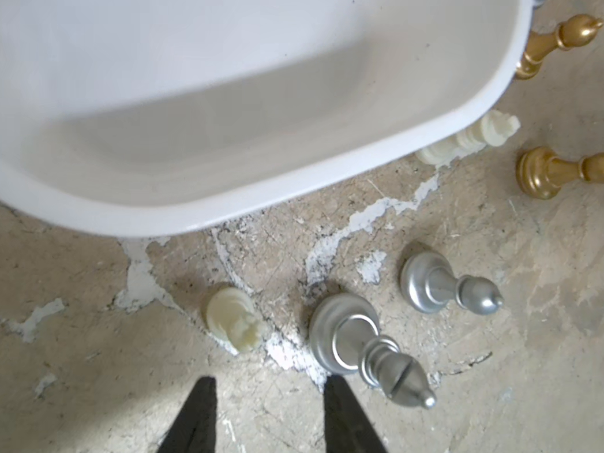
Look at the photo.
What is the depth gap between the gripper fingertips and the gold pawn seen at (546, 172), along the approach direction only? A rough figure will do.
11 cm
The gold pawn seen at (546, 172) right of the gripper? Return a boolean.
true
